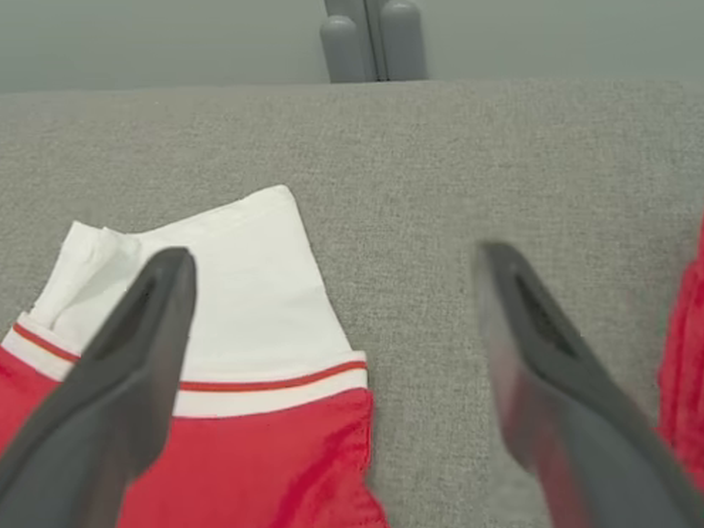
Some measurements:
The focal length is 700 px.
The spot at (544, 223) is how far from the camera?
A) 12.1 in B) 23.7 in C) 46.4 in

A) 12.1 in

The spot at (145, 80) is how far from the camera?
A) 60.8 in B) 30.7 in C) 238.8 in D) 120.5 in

B) 30.7 in

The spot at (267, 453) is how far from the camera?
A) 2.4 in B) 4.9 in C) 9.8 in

C) 9.8 in

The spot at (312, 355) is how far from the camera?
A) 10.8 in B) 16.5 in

A) 10.8 in

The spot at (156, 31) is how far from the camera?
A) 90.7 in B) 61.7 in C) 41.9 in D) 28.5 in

D) 28.5 in

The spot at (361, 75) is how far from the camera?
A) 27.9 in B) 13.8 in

A) 27.9 in

